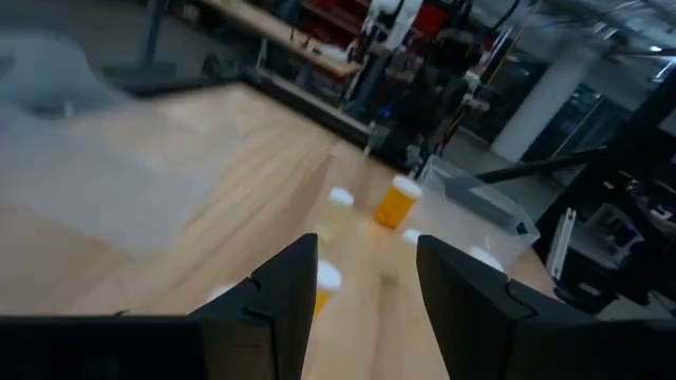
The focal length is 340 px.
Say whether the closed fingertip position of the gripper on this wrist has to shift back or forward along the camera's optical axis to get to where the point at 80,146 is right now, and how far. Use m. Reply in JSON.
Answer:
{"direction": "forward", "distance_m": 0.105}

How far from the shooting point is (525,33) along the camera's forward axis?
4516 millimetres

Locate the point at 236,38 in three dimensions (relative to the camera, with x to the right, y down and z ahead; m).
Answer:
(-1.104, -1.632, 3.588)

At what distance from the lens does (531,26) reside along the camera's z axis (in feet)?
14.71

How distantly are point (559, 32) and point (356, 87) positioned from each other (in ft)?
11.37

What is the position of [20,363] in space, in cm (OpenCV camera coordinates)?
(-3.3, 1.8, 3.5)

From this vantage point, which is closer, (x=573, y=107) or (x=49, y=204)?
(x=49, y=204)

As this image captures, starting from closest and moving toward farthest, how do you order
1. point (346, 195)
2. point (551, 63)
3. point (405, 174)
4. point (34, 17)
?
point (346, 195)
point (405, 174)
point (34, 17)
point (551, 63)

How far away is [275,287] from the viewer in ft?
0.23

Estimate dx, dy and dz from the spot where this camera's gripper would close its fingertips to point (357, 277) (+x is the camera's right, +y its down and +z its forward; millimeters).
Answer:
(8, 71, 259)

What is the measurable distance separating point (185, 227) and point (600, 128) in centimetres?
564.5

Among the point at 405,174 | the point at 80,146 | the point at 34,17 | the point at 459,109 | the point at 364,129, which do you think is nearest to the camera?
the point at 80,146

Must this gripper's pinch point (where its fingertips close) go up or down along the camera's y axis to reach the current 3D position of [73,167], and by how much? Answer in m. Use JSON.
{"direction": "up", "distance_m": 0.036}

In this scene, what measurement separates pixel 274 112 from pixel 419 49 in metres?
0.29

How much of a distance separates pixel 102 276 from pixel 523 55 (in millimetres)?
5445

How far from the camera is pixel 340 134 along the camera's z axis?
736 millimetres

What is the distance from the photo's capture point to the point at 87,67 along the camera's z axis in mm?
324

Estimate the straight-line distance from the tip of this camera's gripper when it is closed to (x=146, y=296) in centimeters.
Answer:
20.2

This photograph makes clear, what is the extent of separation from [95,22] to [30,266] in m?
3.78

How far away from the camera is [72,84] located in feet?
1.07

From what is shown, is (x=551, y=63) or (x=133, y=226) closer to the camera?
(x=133, y=226)

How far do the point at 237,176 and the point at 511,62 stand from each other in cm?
521.2

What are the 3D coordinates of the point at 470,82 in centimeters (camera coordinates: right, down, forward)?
(19.6, -16.7, 51.4)

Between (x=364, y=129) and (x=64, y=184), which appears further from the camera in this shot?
(x=364, y=129)

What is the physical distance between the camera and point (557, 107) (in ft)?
15.23

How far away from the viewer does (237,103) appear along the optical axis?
0.62 meters

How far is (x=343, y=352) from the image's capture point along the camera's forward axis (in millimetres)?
279
